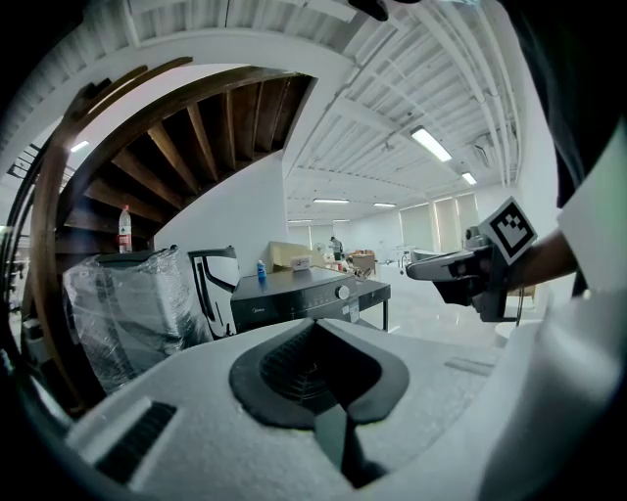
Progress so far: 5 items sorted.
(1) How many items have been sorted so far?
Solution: 5 items
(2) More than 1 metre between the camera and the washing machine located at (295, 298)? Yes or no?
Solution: no
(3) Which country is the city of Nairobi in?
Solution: Kenya
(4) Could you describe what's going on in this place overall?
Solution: This is a bright, white-walled indoor space with exposed ceiling beams and a dark wooden staircase on the left. A black appliance sits near the middle next to something wrapped in clear plastic, and a gripper with a patterned marker reaches in from the right. Farther back there are boxes, a person and a shiny floor.
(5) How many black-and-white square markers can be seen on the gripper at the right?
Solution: There is one black-and-white square marker.
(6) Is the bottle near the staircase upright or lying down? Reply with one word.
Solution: Upright
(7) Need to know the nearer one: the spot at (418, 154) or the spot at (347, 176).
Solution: the spot at (418, 154)
